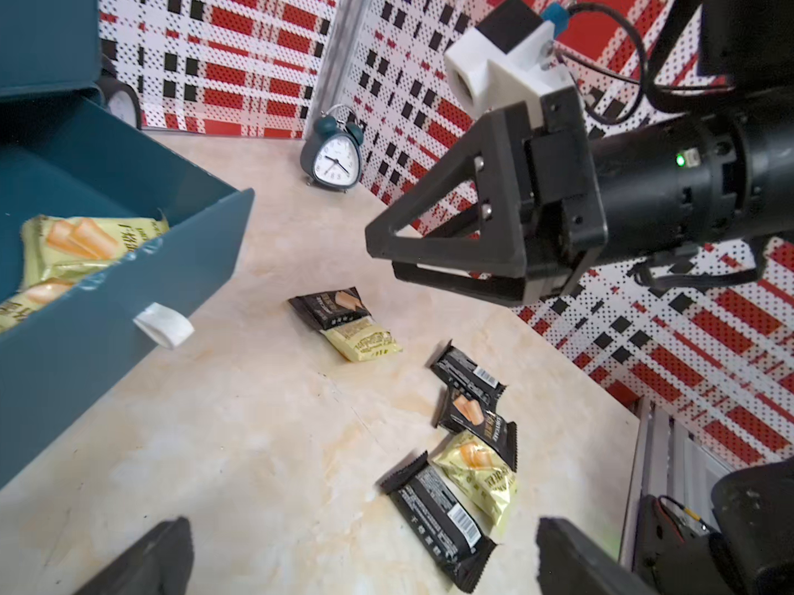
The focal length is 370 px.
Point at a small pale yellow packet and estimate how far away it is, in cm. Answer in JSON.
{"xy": [361, 337], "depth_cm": 35.4}
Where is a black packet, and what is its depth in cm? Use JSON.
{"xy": [460, 547], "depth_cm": 26.9}
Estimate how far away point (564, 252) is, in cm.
15.9
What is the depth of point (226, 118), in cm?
63.6
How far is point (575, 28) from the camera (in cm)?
48.8
